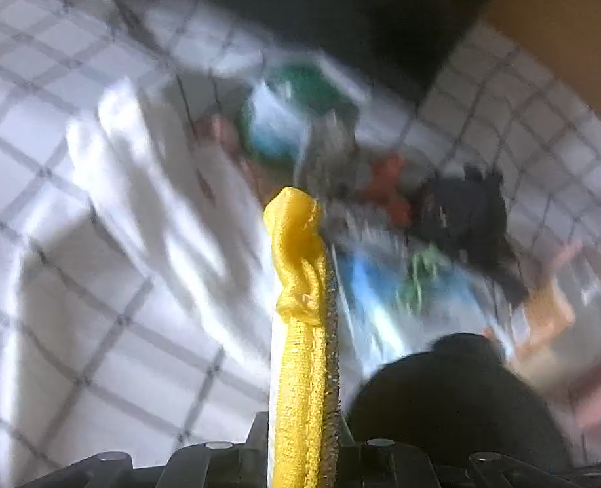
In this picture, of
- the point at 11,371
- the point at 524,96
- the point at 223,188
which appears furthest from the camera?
the point at 524,96

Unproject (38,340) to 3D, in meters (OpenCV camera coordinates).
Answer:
(-0.107, 0.037, 0.176)

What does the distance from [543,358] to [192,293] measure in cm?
23.7

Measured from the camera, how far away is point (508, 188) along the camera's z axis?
1.531ft

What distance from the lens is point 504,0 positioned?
42.3 cm

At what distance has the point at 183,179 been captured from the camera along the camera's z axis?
0.257 metres

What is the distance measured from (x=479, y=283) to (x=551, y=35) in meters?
0.276

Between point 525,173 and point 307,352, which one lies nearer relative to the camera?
point 307,352

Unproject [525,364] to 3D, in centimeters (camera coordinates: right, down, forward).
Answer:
(15.9, 8.1, 31.1)

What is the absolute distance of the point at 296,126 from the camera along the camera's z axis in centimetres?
31.8

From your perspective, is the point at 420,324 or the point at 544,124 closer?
the point at 420,324

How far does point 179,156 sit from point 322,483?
215 mm

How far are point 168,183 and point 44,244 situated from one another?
7.0cm

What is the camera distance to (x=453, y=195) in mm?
365

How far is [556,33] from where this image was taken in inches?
16.72

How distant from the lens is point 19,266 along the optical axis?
0.634 ft

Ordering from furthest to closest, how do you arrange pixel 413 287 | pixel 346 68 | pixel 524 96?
pixel 524 96, pixel 346 68, pixel 413 287

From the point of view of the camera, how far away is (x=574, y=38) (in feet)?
1.382

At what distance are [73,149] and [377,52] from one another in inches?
8.90

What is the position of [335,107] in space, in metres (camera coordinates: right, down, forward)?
(0.023, -0.091, 0.317)

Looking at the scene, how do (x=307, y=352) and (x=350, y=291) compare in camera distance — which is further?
(x=350, y=291)

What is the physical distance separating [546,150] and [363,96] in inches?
10.06

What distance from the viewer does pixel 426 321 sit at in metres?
0.298
